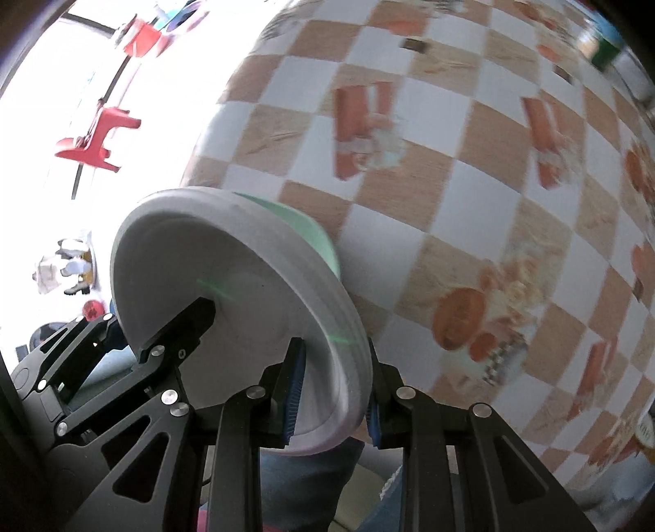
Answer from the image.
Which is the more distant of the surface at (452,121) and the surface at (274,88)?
The surface at (274,88).
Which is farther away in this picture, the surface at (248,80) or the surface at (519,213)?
The surface at (248,80).
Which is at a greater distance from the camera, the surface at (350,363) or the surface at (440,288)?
The surface at (440,288).
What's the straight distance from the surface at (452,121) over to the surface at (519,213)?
Approximately 8.9 centimetres.
